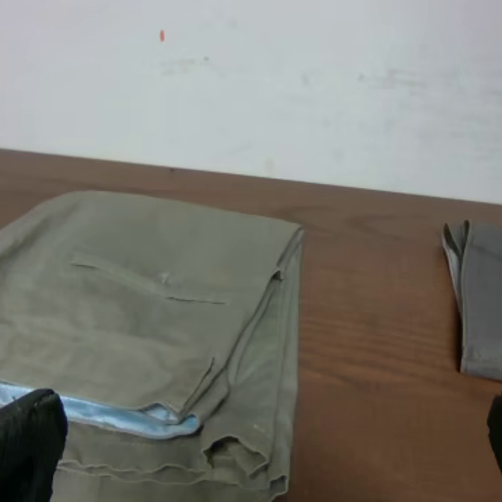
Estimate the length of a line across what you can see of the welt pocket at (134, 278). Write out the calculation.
Physical span ≈ 12.2 cm
Edge pixels: (70, 259), (218, 303)
Span in the image = √((218 − 70)² + (303 − 259)²) = 154 px
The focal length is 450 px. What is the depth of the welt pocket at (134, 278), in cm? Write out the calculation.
Depth = focal length × physical span / span in the image = 450 × 12.2 / 154 = 35.6 cm
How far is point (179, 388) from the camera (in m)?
0.263
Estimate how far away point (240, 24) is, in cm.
51.0
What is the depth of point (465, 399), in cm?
31.5
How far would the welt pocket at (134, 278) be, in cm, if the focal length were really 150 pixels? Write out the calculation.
Depth = focal length × physical span / span in the image = 150 × 12.2 / 154 = 11.9 cm
